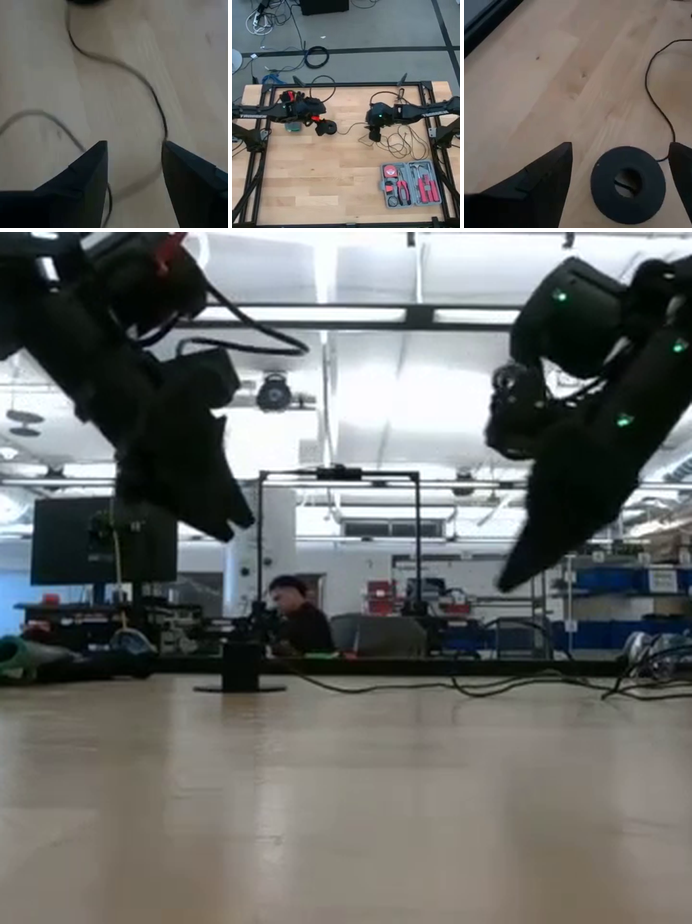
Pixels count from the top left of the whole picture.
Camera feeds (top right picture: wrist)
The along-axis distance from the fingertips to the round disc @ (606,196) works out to 0.052 metres.
